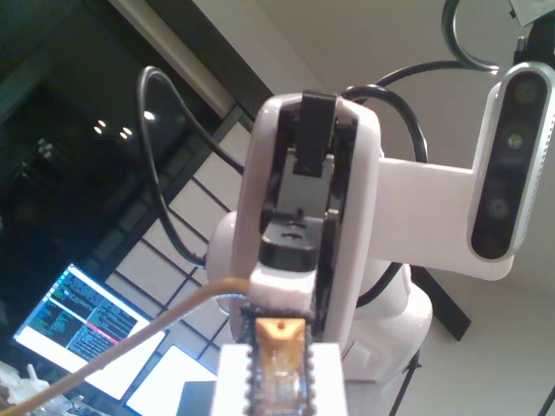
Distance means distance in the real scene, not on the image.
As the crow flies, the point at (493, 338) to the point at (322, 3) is 1.9 meters.
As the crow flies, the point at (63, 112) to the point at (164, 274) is 0.8 meters.
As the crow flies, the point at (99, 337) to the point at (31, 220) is 0.9 meters.
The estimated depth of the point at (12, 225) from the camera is 2.6 meters.
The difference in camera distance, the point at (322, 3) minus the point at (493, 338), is -0.6 meters.
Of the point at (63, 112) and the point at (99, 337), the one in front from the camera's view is the point at (99, 337).
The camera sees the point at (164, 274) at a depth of 2.7 meters.
